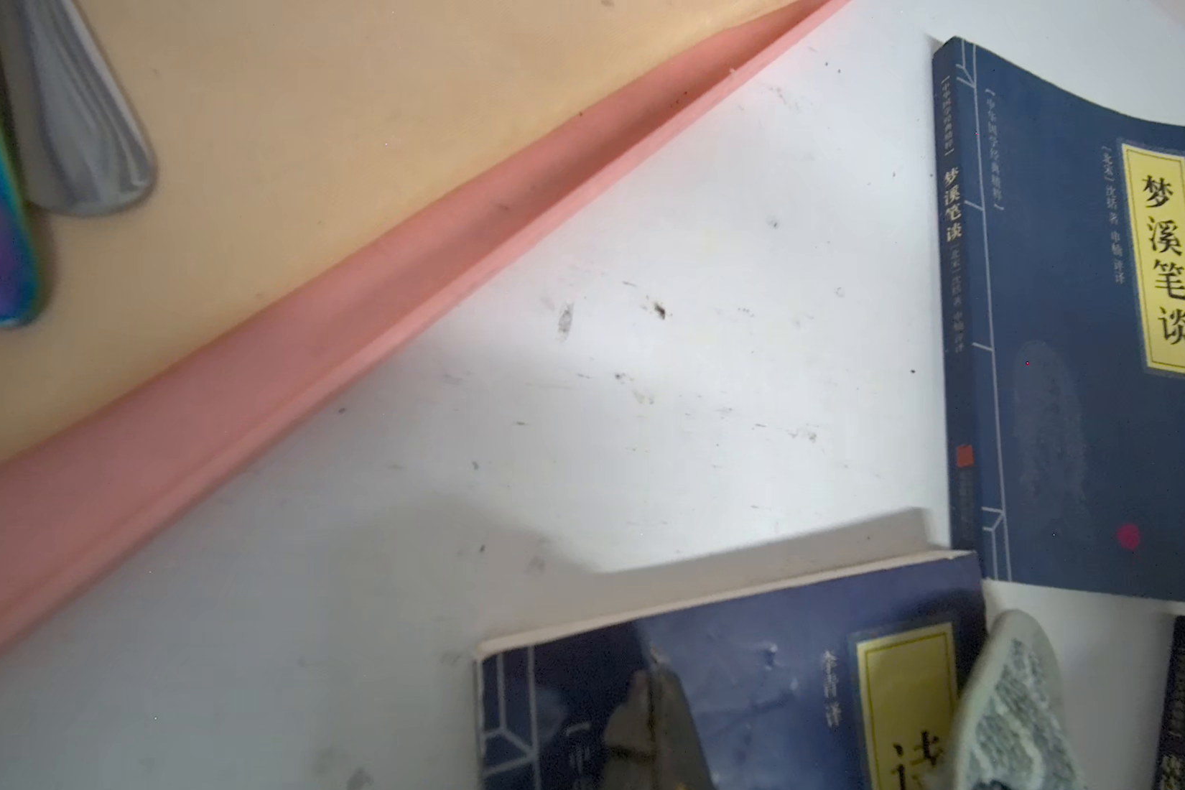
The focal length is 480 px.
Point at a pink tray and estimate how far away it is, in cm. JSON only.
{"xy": [336, 330], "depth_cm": 9.2}
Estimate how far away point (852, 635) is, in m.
0.107
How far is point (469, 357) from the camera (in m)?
0.103
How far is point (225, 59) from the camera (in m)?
0.091
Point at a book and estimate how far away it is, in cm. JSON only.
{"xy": [1102, 438], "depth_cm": 16.8}
